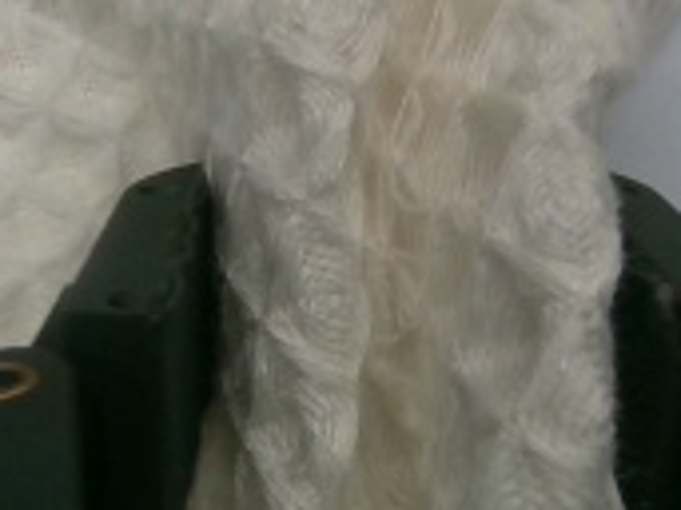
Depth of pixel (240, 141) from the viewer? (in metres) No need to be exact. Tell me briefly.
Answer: From the viewpoint of this photo, pixel (240, 141) is 0.09 m away.
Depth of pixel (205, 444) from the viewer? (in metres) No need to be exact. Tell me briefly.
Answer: From the viewpoint of this photo, pixel (205, 444) is 0.09 m away.
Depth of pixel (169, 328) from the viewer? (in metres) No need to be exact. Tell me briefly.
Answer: From the viewpoint of this photo, pixel (169, 328) is 0.07 m away.
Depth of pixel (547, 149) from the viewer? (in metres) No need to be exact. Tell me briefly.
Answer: From the viewpoint of this photo, pixel (547, 149) is 0.08 m away.
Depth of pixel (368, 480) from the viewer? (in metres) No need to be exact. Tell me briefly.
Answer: From the viewpoint of this photo, pixel (368, 480) is 0.09 m away.
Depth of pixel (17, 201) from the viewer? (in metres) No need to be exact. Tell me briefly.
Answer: From the viewpoint of this photo, pixel (17, 201) is 0.13 m away.
